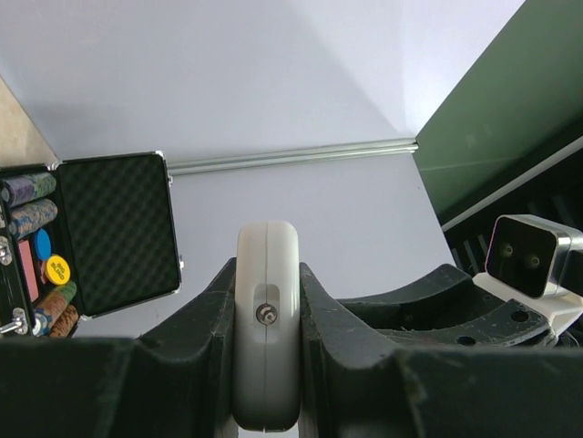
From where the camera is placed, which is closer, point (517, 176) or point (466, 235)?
point (517, 176)

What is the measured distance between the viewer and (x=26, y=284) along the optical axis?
1.617 ft

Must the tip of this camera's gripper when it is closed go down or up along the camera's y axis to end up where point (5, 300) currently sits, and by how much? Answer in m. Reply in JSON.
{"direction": "down", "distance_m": 0.087}

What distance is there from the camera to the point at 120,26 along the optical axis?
0.602 m

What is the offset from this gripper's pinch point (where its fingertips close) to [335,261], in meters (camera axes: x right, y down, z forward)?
(0.121, 0.090, 0.877)

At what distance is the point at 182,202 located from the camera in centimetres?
100.1

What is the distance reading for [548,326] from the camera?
201mm

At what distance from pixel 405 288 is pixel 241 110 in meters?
0.723

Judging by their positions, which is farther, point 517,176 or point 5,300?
point 517,176

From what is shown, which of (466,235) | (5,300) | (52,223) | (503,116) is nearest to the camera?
(5,300)

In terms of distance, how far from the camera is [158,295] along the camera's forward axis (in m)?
0.805

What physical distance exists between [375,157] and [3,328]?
38.79 inches

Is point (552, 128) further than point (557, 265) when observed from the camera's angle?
Yes

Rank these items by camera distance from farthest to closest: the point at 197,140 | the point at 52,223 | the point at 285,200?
the point at 285,200 → the point at 197,140 → the point at 52,223

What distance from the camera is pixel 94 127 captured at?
0.809 metres

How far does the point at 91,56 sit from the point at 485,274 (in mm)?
677

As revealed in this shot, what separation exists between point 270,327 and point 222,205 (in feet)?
3.094

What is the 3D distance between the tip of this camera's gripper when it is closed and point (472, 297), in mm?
151

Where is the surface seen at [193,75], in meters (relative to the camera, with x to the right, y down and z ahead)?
(-0.189, -0.276, 0.745)

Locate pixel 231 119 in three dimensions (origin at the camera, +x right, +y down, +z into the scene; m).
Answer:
(-0.139, -0.230, 0.903)

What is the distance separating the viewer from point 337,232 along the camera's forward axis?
1.058 metres

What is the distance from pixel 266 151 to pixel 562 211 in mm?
1802

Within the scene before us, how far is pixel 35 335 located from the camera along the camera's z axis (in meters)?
0.511

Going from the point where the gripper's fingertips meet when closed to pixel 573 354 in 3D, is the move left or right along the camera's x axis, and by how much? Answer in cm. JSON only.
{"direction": "right", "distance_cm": 3.4}

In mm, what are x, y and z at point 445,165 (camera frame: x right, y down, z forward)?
(864, -299, 2266)

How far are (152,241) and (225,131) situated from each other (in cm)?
32.4

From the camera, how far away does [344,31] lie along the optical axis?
2.403 ft
